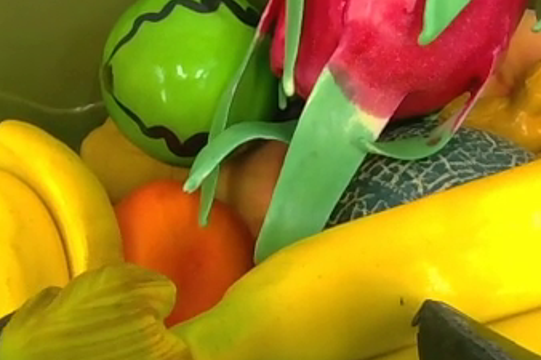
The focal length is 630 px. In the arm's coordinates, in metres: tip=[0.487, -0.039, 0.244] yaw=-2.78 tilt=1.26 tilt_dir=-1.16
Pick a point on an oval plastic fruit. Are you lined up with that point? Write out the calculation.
Oval plastic fruit: pixel (176, 48)
Spot straight below the gripper: (233, 318)
Gap right in the image ~ -0.033 m
Gap up in the image ~ 0.128 m
Image right, in the arm's axes = (cos(yaw), sin(yaw)) = (cos(-2.78), sin(-2.78)) = (-0.935, -0.354)
Image up, in the arm's axes = (-sin(yaw), cos(yaw)) = (0.354, -0.935)
Move = gap right * image right + gap up * image up = -0.033 * (-0.935, -0.354) + 0.128 * (0.354, -0.935) = (0.076, -0.108) m
Goal = tip + move = (0.487, -0.039) + (0.076, -0.108) = (0.563, -0.147) m
Distance to move = sqrt(0.076**2 + (-0.108)**2) = 0.132 m
Lined up (within 0.02 m)? 0.132 >= 0.02, so no
